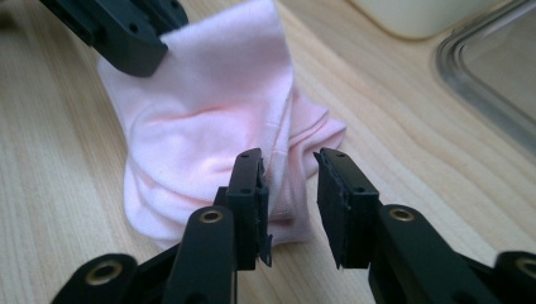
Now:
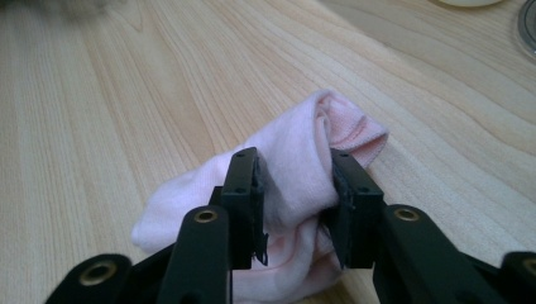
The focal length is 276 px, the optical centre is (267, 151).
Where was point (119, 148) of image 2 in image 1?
[61, 114]
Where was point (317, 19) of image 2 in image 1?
[282, 21]
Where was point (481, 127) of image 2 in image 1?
[406, 133]
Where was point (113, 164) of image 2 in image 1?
[52, 130]
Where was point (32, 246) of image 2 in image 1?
out of view
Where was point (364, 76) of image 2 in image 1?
[319, 79]
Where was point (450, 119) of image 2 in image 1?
[385, 124]
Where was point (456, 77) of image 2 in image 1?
[391, 91]
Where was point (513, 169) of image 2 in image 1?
[426, 167]
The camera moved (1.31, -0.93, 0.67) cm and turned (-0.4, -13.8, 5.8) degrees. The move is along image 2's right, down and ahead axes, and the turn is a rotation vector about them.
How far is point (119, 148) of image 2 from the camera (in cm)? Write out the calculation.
Match in image 1: (61, 114)
Lens distortion: small
Without the rotation = (61, 114) rotated by (0.4, 13.8, -5.8) degrees = (148, 132)
Shift in x = 148 - 119 = 29 px
Pixels from centre = 148 - 267 = -119 px
Depth = (focal length * move right - pixels from centre * move ahead) / shift = (276 * 1.31 - (-119) * 0.67) / 29 = (361.56 - (-79.73)) / 29 = 441.29 / 29 = 15.2 cm
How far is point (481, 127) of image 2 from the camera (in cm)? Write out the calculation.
Match in image 1: (406, 133)
Lens distortion: small
Without the rotation = (406, 133) rotated by (0.4, 13.8, -5.8) degrees = (500, 108)
Shift in x = 500 - 481 = 19 px
Pixels from centre = 500 - 267 = 233 px
Depth = (focal length * move right - pixels from centre * move ahead) / shift = (276 * 1.31 - 233 * 0.67) / 19 = (361.56 - 156.11) / 19 = 205.45 / 19 = 10.8 cm
